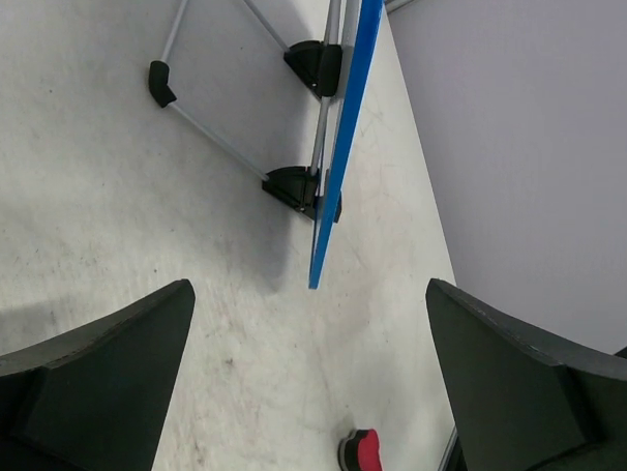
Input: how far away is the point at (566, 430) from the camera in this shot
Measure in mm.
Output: 67mm.
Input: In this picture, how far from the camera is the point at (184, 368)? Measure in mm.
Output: 207mm.
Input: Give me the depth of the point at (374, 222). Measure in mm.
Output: 468mm.
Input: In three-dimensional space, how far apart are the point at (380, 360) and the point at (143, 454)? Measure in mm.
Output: 319mm.
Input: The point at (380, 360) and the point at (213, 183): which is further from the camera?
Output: The point at (380, 360).
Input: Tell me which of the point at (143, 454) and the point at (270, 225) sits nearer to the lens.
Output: The point at (143, 454).
